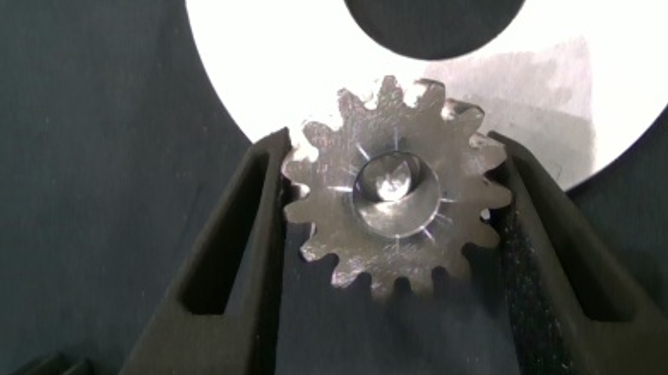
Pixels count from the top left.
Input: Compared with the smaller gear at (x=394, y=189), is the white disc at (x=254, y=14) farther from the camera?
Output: yes
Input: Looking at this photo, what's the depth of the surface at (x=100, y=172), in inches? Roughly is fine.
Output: 7 in
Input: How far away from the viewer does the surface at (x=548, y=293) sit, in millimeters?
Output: 82 mm
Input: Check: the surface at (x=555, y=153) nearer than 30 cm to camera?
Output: yes
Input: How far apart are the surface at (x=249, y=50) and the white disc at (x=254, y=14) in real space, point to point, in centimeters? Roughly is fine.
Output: 1 cm
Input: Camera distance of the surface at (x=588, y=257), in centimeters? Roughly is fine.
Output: 9 cm
